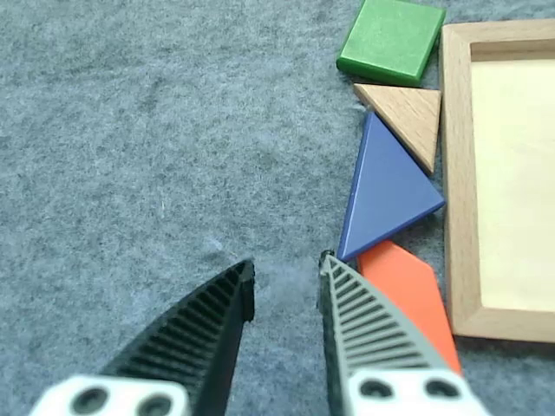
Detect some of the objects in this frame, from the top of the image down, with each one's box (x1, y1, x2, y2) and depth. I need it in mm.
1. green square block: [336, 0, 446, 86]; 161 mm
2. wooden tray: [441, 19, 555, 341]; 155 mm
3. wooden triangle block: [355, 84, 441, 174]; 152 mm
4. blue triangle block: [338, 113, 445, 261]; 143 mm
5. orange block: [357, 241, 461, 374]; 137 mm

